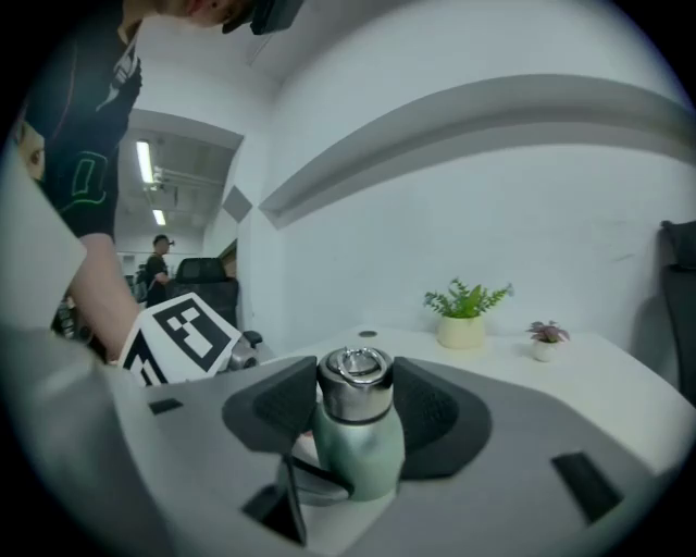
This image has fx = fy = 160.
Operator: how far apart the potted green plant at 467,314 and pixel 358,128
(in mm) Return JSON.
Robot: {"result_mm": 696}
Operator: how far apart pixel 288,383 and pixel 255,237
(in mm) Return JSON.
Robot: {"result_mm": 1158}
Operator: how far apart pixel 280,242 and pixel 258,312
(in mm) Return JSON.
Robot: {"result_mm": 512}
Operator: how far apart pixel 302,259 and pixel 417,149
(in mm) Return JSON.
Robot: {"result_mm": 774}
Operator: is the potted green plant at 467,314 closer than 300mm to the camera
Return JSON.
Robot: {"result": false}
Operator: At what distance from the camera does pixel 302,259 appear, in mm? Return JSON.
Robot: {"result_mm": 923}
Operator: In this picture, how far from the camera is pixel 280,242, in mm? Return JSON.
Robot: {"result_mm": 1092}
